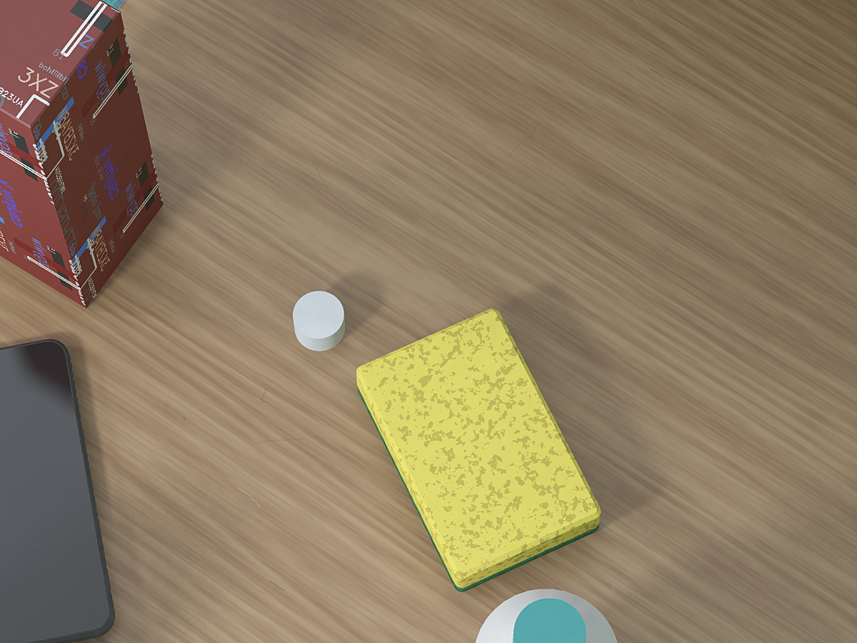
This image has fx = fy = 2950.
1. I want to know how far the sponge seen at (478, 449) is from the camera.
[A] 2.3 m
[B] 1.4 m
B
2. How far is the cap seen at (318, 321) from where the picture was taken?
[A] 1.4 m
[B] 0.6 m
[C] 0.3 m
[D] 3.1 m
A
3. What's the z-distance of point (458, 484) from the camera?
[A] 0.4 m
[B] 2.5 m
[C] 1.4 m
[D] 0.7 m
C
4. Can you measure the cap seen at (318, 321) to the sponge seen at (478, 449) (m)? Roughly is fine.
0.1 m.
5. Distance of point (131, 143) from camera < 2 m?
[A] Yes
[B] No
A
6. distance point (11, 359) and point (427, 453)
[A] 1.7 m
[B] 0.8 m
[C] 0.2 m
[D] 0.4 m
C
